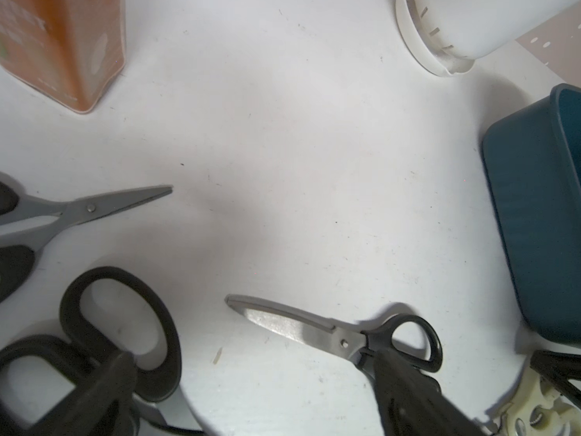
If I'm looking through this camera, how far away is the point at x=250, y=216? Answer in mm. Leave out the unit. 164
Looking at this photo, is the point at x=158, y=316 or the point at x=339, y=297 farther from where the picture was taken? point at x=339, y=297
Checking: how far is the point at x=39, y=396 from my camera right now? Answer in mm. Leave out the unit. 98
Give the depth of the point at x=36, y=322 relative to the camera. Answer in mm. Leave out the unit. 101
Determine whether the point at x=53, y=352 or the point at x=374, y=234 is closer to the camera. point at x=53, y=352
